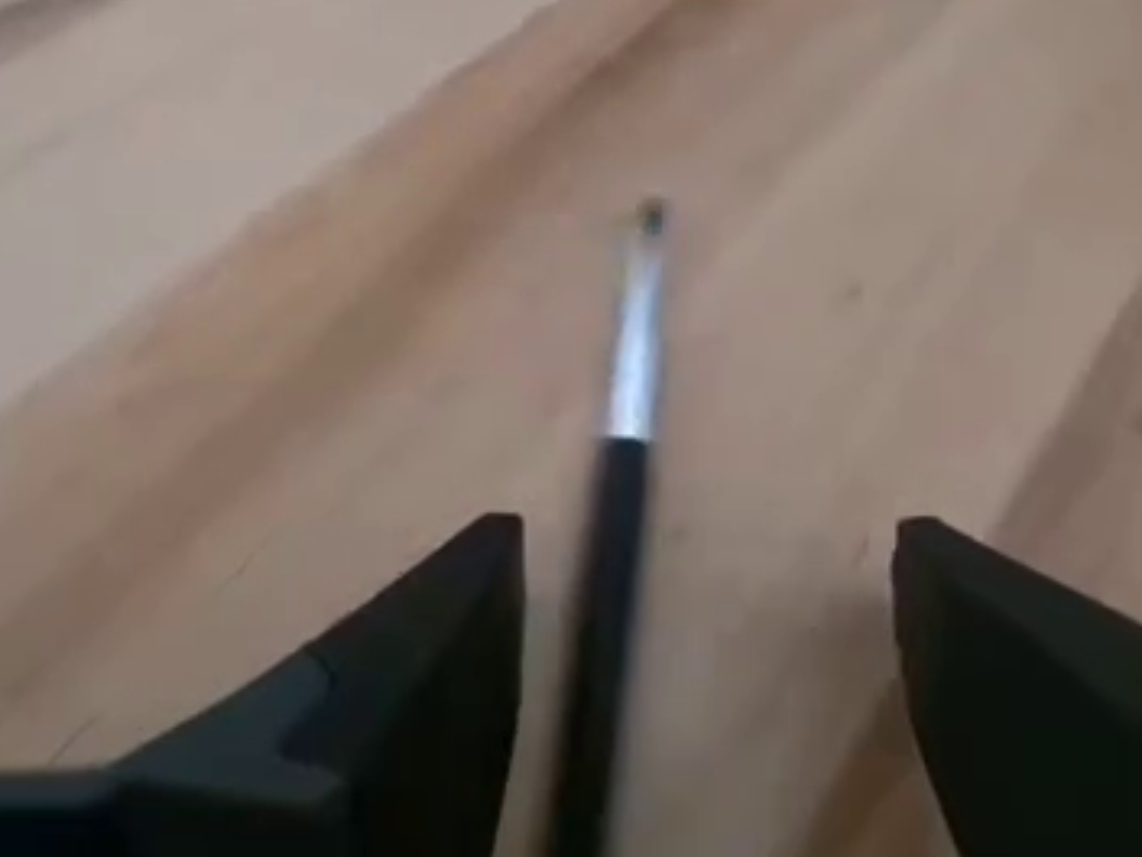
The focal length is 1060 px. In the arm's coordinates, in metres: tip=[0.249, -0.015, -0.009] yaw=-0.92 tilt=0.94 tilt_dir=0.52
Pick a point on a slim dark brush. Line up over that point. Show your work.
Slim dark brush: at (618, 449)
Where the gripper would land: (700, 596)
Error right in the picture ≈ -0.009 m
Error up in the picture ≈ 0.017 m
Picture right, in the arm's axes = (cos(yaw), sin(yaw)) = (cos(-0.92), sin(-0.92)) = (0.606, -0.796)
Picture up, in the arm's axes = (-sin(yaw), cos(yaw)) = (0.796, 0.606)
Move = error right · picture right + error up · picture up = -0.009 · (0.606, -0.796) + 0.017 · (0.796, 0.606) = (0.008, 0.017) m
Target = tip + move = (0.249, -0.015) + (0.008, 0.017) = (0.257, 0.002) m
Distance to move = √(0.008² + 0.017²) = 0.019 m
Lined up before the move (within 0.02 m)? 0.019 < 0.02, so yes
